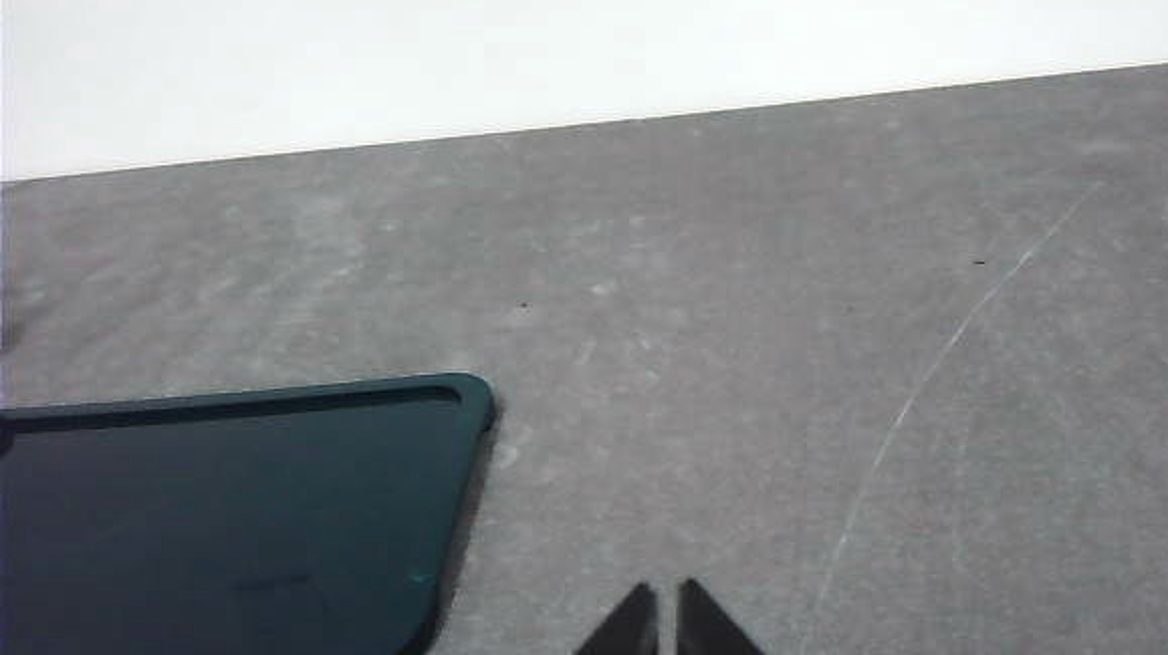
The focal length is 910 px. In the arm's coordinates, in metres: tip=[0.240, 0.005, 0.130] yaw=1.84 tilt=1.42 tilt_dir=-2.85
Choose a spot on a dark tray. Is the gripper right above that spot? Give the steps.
Dark tray: pixel (204, 541)
Going straight down, the gripper lands: below the picture
Offset right in the picture ≈ -0.178 m
Offset up in the picture ≈ 0.161 m
Picture right, in the arm's axes = (cos(yaw), sin(yaw)) = (cos(1.84), sin(1.84)) = (-0.266, 0.964)
Picture up, in the arm's axes = (-sin(yaw), cos(yaw)) = (-0.964, -0.266)
Move = offset right × picture right + offset up × picture up = -0.178 × (-0.266, 0.964) + 0.161 × (-0.964, -0.266) = (-0.108, -0.214) m
New position = tip + move = (0.240, 0.005) + (-0.108, -0.214) = (0.132, -0.209) m
Length of the move = √((-0.108)² + (-0.214)²) = 0.240 m
Lined up (within 0.02 m)? 0.240 ≥ 0.02, so no
